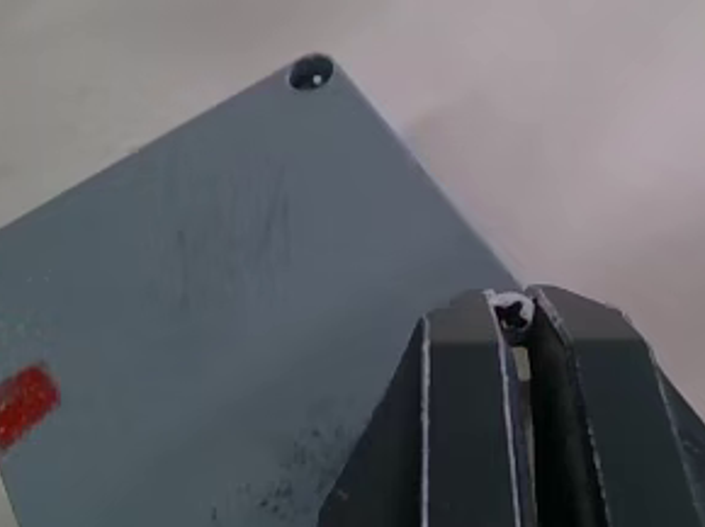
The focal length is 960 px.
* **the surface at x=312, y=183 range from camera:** 5 inches.
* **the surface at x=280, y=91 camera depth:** 6 inches.
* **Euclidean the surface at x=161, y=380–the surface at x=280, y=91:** 2 inches.
